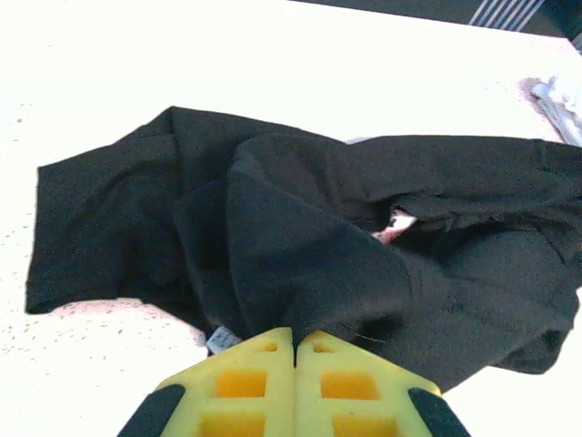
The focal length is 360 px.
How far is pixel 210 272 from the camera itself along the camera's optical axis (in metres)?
0.245

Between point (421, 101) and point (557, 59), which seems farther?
point (557, 59)

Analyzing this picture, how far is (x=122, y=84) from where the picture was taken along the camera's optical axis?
36.3 centimetres

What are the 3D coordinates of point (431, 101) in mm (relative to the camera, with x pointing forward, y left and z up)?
(478, -191, 158)

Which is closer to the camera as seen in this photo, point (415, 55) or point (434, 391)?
point (434, 391)

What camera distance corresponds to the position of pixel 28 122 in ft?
1.031

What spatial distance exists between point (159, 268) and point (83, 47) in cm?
27.6

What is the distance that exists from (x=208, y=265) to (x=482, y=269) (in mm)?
208

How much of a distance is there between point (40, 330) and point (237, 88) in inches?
11.69

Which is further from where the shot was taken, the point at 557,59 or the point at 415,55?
the point at 557,59

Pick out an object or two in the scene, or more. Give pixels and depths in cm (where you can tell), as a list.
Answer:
- pale label (396, 224): 30.5 cm
- t-shirt (327, 255)

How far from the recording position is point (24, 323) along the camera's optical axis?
24.0 cm

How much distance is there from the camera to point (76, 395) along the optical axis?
0.227 m

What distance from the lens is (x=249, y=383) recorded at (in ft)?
0.238

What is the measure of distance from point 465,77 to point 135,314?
0.541 metres

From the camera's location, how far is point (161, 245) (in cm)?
26.6

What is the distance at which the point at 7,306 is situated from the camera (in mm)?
243

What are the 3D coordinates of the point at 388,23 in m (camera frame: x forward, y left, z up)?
(0.550, -0.153, 0.305)
